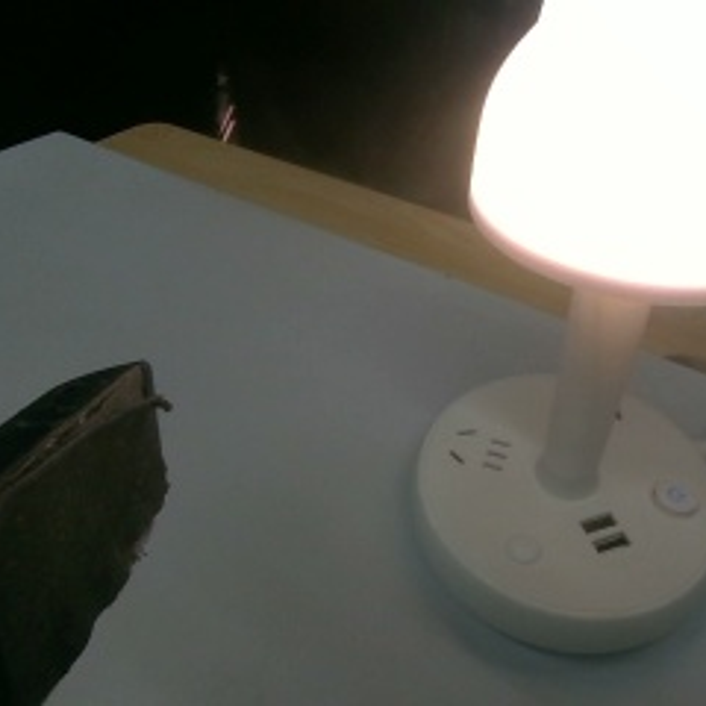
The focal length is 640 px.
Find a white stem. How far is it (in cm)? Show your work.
Position in the image: (607, 325)
Edge pixels: (556, 388), (619, 404)
Span in pixels = √((619 - 556)² + (404 - 388)²) = 65 px
True span ≈ 2.0 cm
Depth = focal length · true span / span in pixels = 640 · 2.0 / 65 = 19.7 cm
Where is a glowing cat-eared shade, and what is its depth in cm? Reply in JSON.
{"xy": [669, 139], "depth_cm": 13.2}
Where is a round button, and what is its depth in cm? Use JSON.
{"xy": [678, 498], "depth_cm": 23.4}
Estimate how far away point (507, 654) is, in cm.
22.2
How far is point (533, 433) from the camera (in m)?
0.260
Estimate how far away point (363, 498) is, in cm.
27.0
